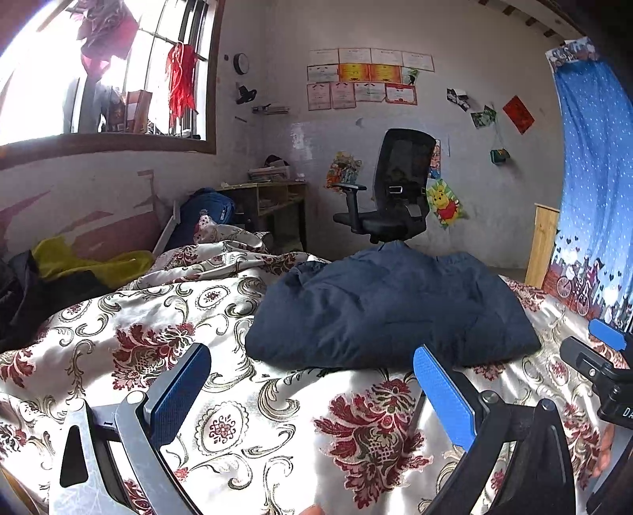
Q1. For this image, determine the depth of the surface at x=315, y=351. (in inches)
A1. approx. 12.4 in

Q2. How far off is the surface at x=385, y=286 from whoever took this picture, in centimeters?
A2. approx. 38.2 cm

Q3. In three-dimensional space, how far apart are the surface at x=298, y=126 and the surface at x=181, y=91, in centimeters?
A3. approx. 119.9 cm

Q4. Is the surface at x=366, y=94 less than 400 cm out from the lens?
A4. yep

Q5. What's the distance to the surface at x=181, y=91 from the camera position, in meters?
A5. approx. 0.889 m

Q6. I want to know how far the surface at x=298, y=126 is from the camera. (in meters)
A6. approx. 1.882 m

